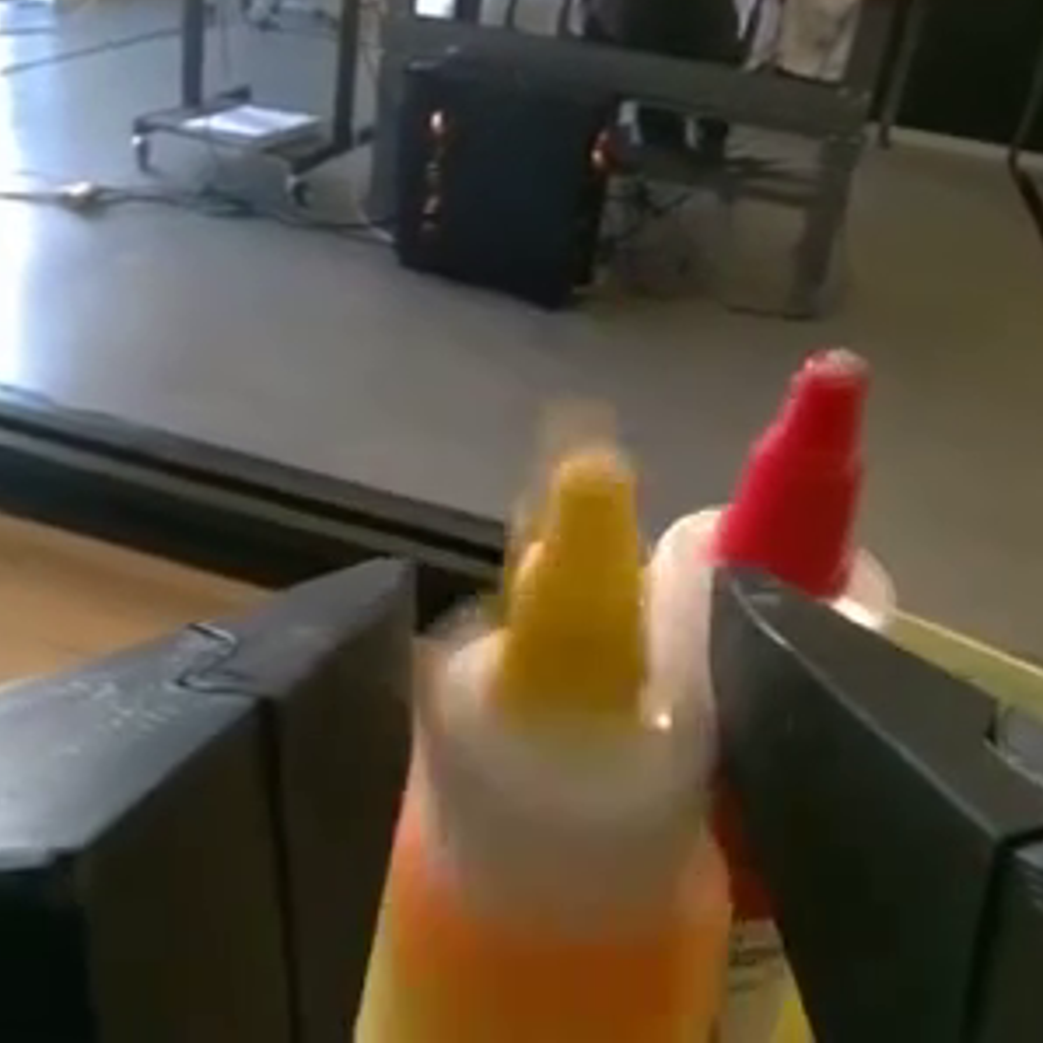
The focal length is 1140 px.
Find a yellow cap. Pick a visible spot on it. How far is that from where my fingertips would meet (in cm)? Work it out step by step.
Where the fingertips would meet: at (582, 608), depth ≈ 10.9 cm
Yellow cap: at (575, 670), depth ≈ 9.7 cm
Ahead = object depth − fingertip depth = 9.7 − 10.9 = -1.2 cm
Right of the fingertips ≈ -0.2 cm
Down from the fingertips ≈ 0.3 cm
Total distance = √(ahead² + right² + down²) = √((-1.2)² + (-0.2)² + 0.3²) = 1.3 cm
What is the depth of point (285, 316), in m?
2.507
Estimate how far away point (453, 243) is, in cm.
278.2
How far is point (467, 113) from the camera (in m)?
2.660
